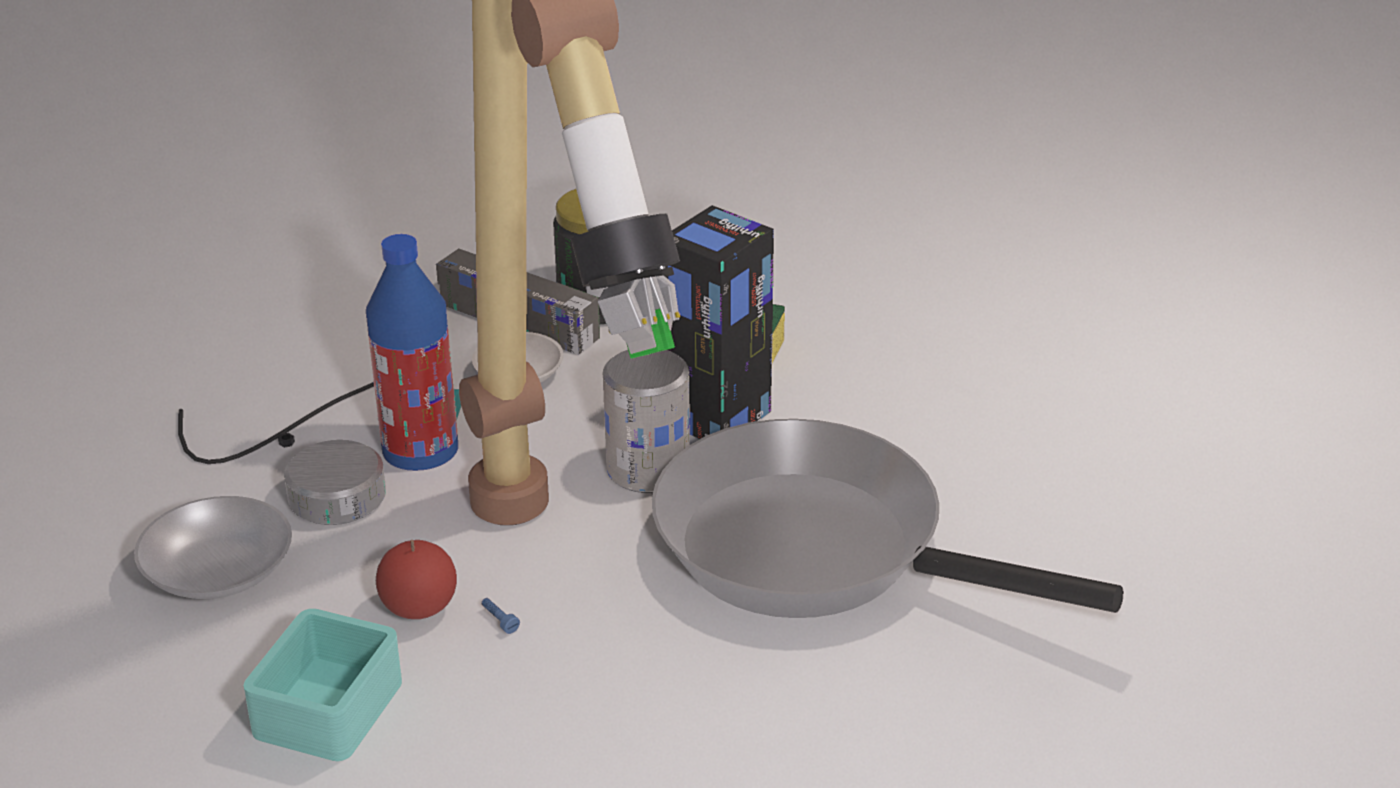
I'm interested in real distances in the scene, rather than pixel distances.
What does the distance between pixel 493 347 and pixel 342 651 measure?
0.885 feet

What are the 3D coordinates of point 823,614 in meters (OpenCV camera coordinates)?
(0.100, 0.178, 1.663)

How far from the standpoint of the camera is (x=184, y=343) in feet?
6.582

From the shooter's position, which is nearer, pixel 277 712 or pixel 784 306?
pixel 277 712

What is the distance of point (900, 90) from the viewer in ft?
8.036

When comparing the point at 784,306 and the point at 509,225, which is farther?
the point at 784,306

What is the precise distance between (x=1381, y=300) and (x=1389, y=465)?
0.931ft

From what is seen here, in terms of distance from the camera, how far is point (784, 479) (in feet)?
5.943

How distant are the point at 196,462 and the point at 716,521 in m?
0.475

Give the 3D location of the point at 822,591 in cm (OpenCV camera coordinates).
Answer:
(9.6, 15.6, 162.2)

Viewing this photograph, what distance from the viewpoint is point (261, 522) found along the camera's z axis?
1.745 metres

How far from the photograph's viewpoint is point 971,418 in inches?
74.52

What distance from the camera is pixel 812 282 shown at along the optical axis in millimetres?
2091

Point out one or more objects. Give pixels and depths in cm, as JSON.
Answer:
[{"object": "bowl", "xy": [213, 546], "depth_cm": 174.0}]

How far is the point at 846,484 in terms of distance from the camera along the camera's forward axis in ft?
5.921

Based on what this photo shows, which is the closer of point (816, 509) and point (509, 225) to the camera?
point (509, 225)

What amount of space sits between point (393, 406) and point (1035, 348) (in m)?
0.624

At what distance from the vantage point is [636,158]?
2.313 meters
